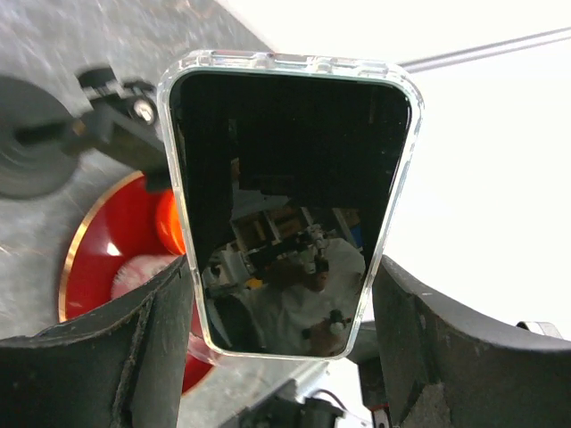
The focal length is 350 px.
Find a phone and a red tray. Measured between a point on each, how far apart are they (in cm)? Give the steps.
Phone: at (288, 146), depth ≈ 10.8 cm
Red tray: at (116, 232), depth ≈ 40.5 cm
Difference across the image ≈ 20.6 cm
Depth difference = 40.5 - 10.8 = 29.7 cm
Total distance = √(difference across the image² + depth difference²) = √(20.6² + 29.7²) = 36.1 cm
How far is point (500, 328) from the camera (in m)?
0.071
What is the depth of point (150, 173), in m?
0.251
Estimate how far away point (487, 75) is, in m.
0.811
